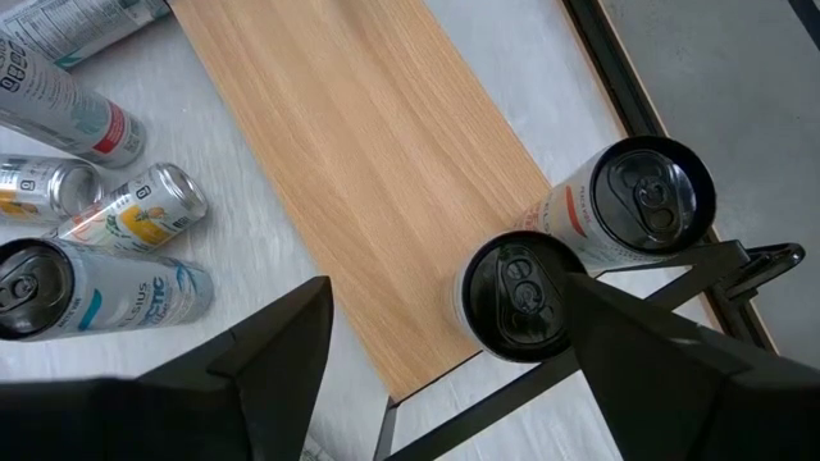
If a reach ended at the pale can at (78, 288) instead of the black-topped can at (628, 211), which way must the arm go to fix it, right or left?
Right.
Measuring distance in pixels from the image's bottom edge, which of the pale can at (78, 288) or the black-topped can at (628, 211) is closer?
The pale can.
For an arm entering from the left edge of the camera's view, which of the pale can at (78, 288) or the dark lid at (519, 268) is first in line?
The pale can.
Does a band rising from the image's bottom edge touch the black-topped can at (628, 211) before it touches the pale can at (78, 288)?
No.
